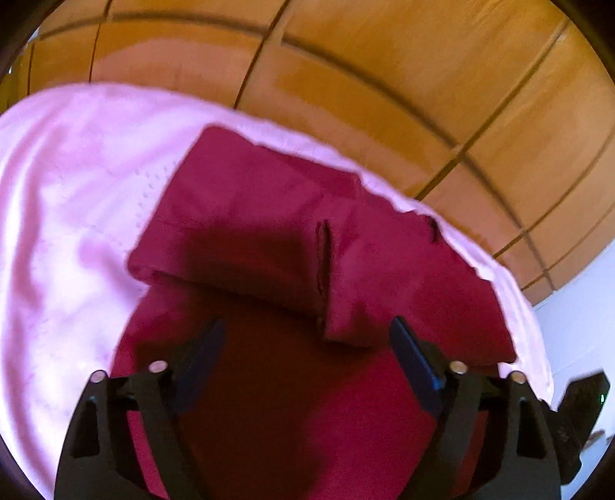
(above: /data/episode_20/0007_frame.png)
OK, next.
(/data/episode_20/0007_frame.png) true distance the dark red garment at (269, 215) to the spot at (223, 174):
2 inches.
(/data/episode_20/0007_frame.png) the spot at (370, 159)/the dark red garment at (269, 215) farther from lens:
The spot at (370, 159).
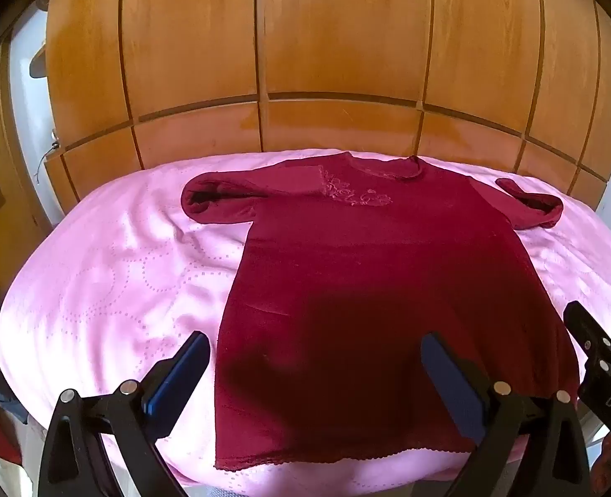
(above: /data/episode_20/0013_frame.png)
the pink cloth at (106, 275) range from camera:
11 inches.
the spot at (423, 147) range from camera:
24 inches.
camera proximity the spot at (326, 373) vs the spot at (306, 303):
The spot at (326, 373).
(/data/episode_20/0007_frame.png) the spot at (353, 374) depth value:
6 inches.
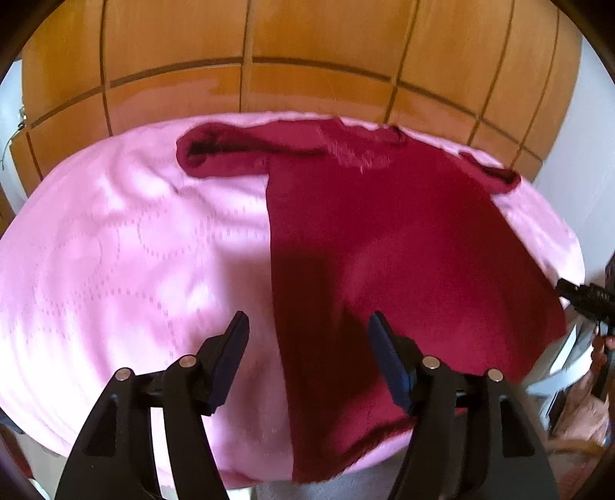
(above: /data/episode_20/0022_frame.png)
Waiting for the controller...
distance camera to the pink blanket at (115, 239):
8 inches.
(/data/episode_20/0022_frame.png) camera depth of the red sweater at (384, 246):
9 inches.
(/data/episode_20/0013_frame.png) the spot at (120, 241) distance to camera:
13 inches.
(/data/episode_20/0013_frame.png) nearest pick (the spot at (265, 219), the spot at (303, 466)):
The spot at (303, 466).
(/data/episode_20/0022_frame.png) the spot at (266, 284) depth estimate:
7 inches.
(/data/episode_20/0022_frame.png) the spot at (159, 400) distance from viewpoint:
2 inches.
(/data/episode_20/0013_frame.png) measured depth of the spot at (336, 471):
5 inches.
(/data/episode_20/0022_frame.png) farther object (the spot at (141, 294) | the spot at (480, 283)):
The spot at (480, 283).
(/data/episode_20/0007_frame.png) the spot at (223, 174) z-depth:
7 inches.
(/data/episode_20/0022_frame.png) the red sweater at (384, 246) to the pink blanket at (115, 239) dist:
11 inches.
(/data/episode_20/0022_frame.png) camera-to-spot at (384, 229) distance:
9 inches.
